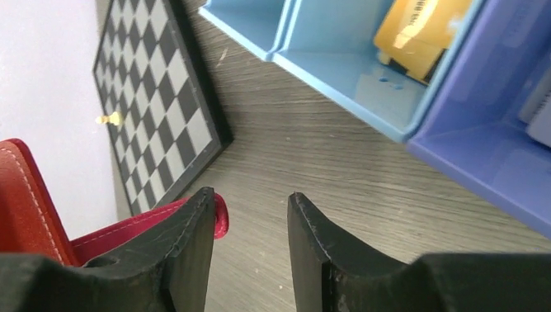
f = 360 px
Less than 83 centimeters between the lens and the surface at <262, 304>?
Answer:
Yes.
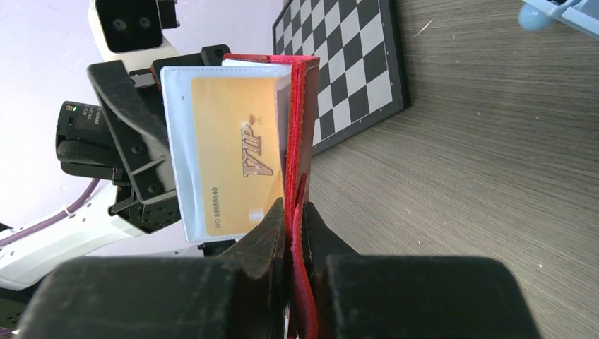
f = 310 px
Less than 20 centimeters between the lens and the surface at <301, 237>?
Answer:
Yes.
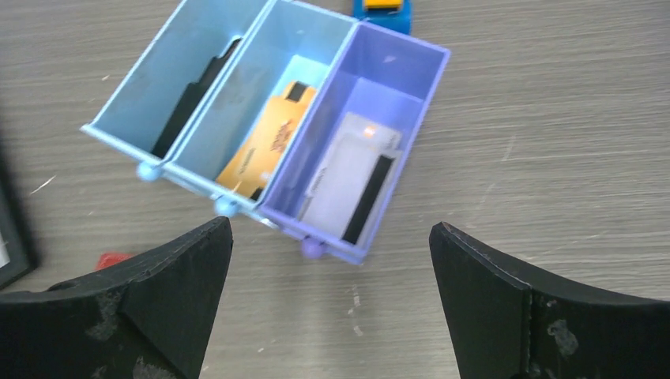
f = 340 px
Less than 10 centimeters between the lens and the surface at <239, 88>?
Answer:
No.
